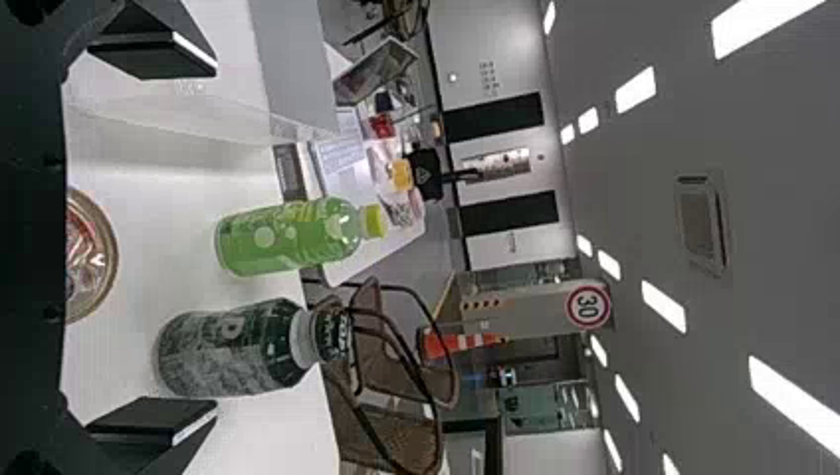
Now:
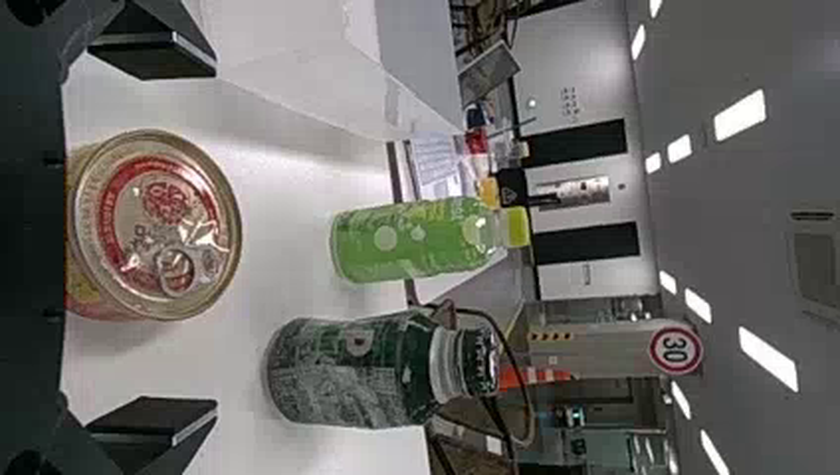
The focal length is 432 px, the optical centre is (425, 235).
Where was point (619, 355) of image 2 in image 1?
[541, 315]
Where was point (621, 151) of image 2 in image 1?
[538, 123]
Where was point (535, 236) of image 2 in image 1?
[463, 209]
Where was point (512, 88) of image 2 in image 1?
[432, 61]
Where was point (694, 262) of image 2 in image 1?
[603, 225]
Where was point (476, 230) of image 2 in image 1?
[338, 226]
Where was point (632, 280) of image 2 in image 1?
[554, 245]
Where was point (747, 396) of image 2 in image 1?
[650, 341]
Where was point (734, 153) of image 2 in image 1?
[633, 125]
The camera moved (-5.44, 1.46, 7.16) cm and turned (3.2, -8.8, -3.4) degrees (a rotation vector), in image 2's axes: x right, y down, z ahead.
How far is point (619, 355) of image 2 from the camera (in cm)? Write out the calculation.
In image 1: (541, 315)
Lens distortion: small
Without the rotation = (541, 315) rotated by (-3.2, 8.8, 3.4) degrees = (612, 355)
Shift in x = 612 - 619 = -7 px, too small to triangulate
Depth ≈ 439.3 cm
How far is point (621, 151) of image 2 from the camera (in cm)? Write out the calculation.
In image 1: (538, 123)
Lens distortion: small
Without the rotation = (538, 123) rotated by (-3.2, 8.8, 3.4) degrees = (617, 152)
Shift in x = 617 - 621 = -4 px, too small to triangulate
Depth ≈ 733.4 cm
